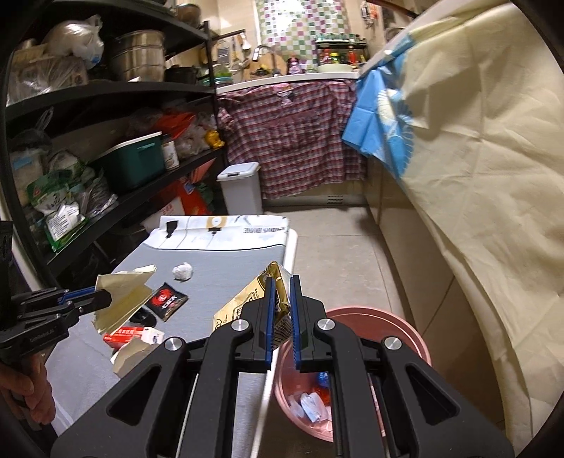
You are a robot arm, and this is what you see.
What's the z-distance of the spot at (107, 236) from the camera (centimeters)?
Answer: Roughly 58.9 cm.
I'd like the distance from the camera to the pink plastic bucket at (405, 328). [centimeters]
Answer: Depth: 30.8 cm.
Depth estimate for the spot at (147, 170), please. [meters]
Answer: The camera is 0.645 m from the spot at (147, 170).
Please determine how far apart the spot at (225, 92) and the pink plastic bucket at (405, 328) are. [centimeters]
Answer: 134.6 cm or so.
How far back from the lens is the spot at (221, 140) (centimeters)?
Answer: It's about 116.9 cm away.
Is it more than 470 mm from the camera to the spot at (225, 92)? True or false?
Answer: true
